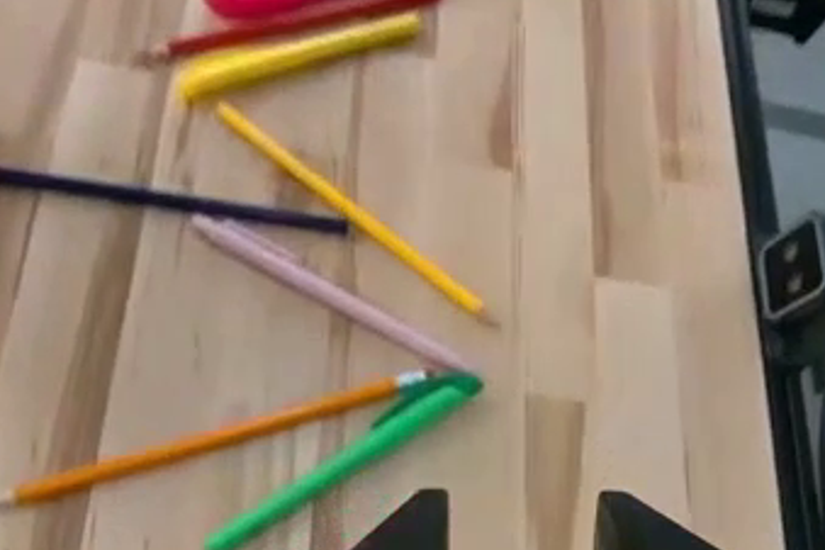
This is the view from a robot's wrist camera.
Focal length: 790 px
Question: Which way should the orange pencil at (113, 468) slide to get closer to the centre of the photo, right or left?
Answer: right

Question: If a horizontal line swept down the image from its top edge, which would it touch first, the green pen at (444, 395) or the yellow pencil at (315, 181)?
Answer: the yellow pencil

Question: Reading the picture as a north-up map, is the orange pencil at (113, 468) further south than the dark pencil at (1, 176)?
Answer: yes

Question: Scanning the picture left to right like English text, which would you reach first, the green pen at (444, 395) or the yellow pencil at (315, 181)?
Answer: the yellow pencil

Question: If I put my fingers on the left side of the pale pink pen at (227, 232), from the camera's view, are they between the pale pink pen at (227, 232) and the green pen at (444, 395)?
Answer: no

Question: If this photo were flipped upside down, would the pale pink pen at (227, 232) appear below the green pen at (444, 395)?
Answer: yes

